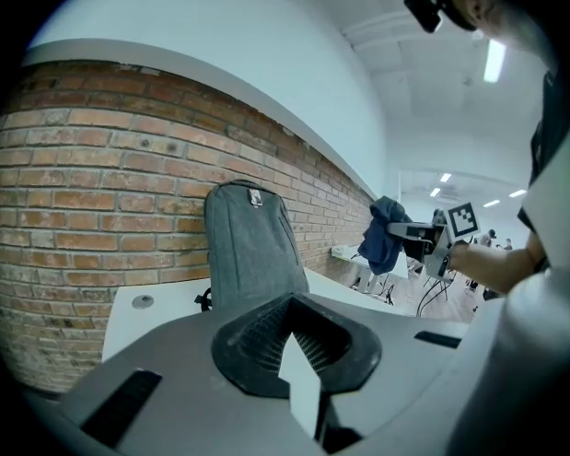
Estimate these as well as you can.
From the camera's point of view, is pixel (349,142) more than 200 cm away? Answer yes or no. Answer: No
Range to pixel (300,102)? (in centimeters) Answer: 43.4 cm
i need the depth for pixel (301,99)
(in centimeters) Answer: 43.1 cm
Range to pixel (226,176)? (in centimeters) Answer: 46.5 cm
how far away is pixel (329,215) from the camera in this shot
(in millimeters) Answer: 1018 mm
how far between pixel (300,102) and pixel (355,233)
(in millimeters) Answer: 1491 mm
